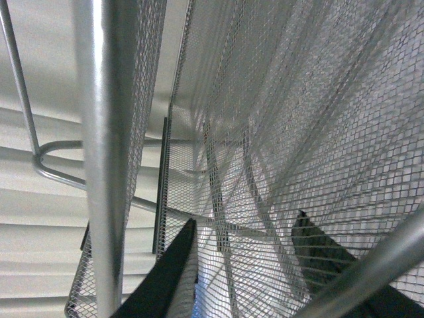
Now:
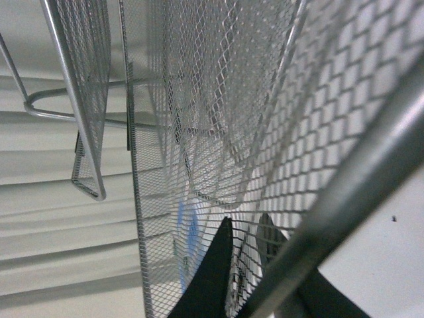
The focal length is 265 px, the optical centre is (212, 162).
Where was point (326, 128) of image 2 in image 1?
out of view
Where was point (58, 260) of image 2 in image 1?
[28, 306]
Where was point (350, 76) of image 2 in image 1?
out of view
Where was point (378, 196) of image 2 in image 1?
on the gripper
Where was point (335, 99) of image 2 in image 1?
out of view
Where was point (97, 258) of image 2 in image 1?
hidden
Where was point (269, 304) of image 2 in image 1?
on the gripper
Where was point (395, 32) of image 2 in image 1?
out of view
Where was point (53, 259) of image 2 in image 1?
[23, 305]
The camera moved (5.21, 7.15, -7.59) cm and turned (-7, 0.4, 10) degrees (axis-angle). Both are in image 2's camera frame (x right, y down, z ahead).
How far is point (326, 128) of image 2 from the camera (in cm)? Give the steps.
Match in image 1: out of view, so can't triangulate
Estimated depth ≈ 15.7 cm
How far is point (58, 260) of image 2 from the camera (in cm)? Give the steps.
Match in image 1: (28, 306)
Lens distortion: small
With the camera's turn undone = (28, 306) rotated by (7, -0.4, -10) degrees = (60, 295)
Shift in y = 295 - 260 = 35 px
Pixels from centre = 295 - 162 = 133 px
Depth = (focal length * move down - pixels from centre * move ahead) / shift = (265 * 7.15 - 133 * (-7.59)) / 35 = (1894.75 - (-1009.47)) / 35 = 2904.22 / 35 = 83.0 cm
